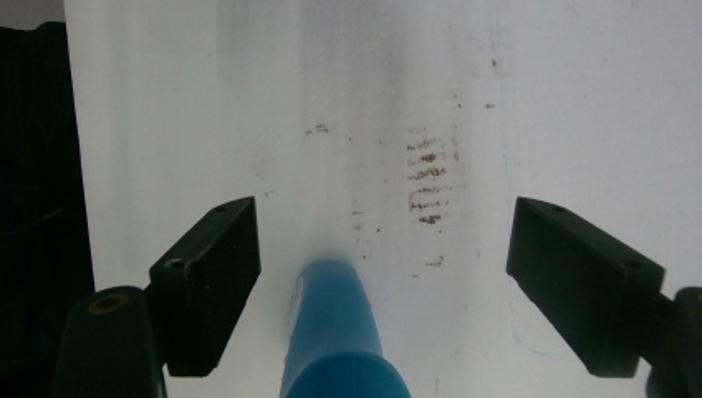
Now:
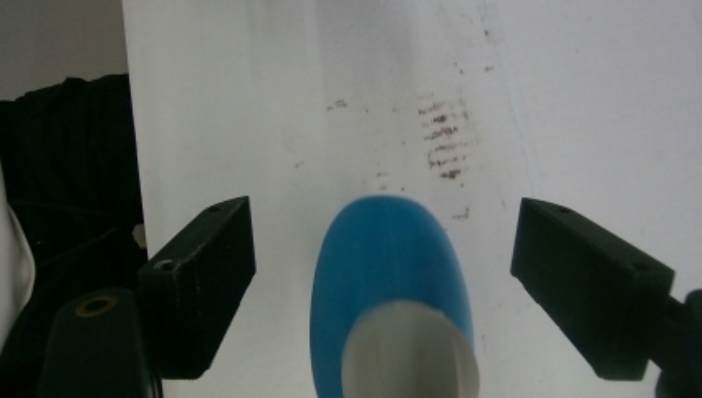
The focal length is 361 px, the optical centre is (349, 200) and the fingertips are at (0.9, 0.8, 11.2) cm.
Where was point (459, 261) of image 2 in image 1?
[426, 307]
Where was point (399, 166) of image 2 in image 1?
[378, 206]
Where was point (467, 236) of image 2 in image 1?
[437, 284]
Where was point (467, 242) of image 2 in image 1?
[436, 291]
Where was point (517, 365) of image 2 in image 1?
out of view
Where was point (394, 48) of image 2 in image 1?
[390, 69]
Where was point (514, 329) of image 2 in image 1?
[467, 374]
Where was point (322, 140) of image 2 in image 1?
[296, 168]
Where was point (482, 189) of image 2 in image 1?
[460, 238]
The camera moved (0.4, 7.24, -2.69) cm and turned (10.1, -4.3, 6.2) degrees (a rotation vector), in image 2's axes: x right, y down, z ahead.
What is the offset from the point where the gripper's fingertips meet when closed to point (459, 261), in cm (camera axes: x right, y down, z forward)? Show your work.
Same point in image 1: (426, 307)
Lens distortion: small
Without the rotation = (426, 307) rotated by (-10.1, 4.3, -6.2) degrees = (477, 372)
Parallax in y = 372 − 261 = 111 px
Pixels from centre = 372 − 200 = 172 px
Depth = (focal length × move down − pixels from centre × move ahead) ÷ parallax = (361 × 7.24 − 172 × (-2.69)) ÷ 111 = (2613.64 − (-462.68)) ÷ 111 = 3076.32 ÷ 111 = 27.7 cm
Right of the camera = (x − centre x) × depth ÷ focal length = (459 − 349) × 27.7 ÷ 361 = 8.4 cm
Down from the camera = (y − centre y) × depth ÷ focal length = (261 − 200) × 27.7 ÷ 361 = 4.7 cm
From the fingertips = (right, down, depth) − fingertips = (8.4, 4.7, 27.7) − (0.9, 0.8, 11.2) = (7.5, 3.9, 16.5) cm
Would closing now pinch that exact spot? no
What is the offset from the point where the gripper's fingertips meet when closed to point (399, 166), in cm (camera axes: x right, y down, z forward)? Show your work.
Same point in image 1: (378, 206)
Lens distortion: small
Without the rotation = (378, 206) rotated by (-10.1, 4.3, -6.2) degrees = (410, 266)
Parallax in y = 266 − 166 = 100 px
Pixels from centre = 266 − 200 = 66 px
Depth = (focal length × move down − pixels from centre × move ahead) ÷ parallax = (361 × 7.24 − 66 × (-2.69)) ÷ 100 = (2613.64 − (-177.54)) ÷ 100 = 2791.18 ÷ 100 = 27.9 cm
Right of the camera = (x − centre x) × depth ÷ focal length = (399 − 349) × 27.9 ÷ 361 = 3.9 cm
Down from the camera = (y − centre y) × depth ÷ focal length = (166 − 200) × 27.9 ÷ 361 = -2.6 cm
From the fingertips = (right, down, depth) − fingertips = (3.9, -2.6, 27.9) − (0.9, 0.8, 11.2) = (3.0, -3.4, 16.7) cm
Would closing now pinch that exact spot? no
